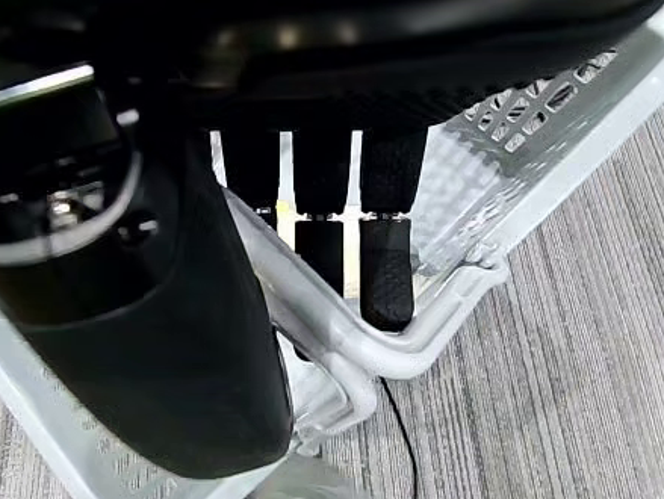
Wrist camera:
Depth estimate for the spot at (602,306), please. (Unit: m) 0.652
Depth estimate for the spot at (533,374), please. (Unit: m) 0.617
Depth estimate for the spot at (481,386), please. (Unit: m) 0.611
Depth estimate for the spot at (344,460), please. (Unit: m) 0.577
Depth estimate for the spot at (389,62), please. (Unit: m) 0.057
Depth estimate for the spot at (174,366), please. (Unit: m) 0.060
